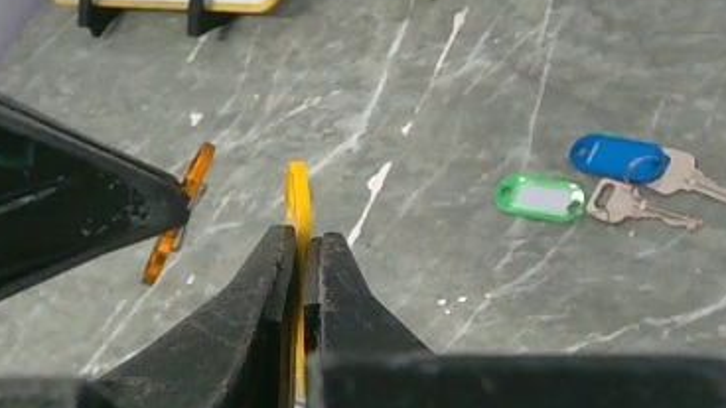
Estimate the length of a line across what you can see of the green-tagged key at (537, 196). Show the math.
True size: about 4.7 cm
Edge pixels: (498, 189), (585, 206)
Size in pixels = sqrt((585 - 498)^2 + (206 - 189)^2) = 89 px
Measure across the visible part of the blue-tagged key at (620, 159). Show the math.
True size: about 4.8 cm
Edge pixels: (570, 150), (665, 167)
Size in pixels = sqrt((665 - 570)^2 + (167 - 150)^2) = 97 px
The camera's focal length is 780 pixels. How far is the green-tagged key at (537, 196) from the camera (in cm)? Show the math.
Depth = focal length * true size / size in pixels = 780 * 4.7 / 89 = 41.2 cm
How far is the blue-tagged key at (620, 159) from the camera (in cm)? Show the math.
Depth = focal length * true size / size in pixels = 780 * 4.8 / 97 = 38.6 cm
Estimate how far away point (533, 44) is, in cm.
45.5
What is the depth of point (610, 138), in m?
0.393
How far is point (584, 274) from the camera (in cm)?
36.5
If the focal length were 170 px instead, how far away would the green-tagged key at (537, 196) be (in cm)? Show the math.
Depth = focal length * true size / size in pixels = 170 * 4.7 / 89 = 9.0 cm
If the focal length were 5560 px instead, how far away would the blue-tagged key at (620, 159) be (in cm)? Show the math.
Depth = focal length * true size / size in pixels = 5560 * 4.8 / 97 = 275.1 cm
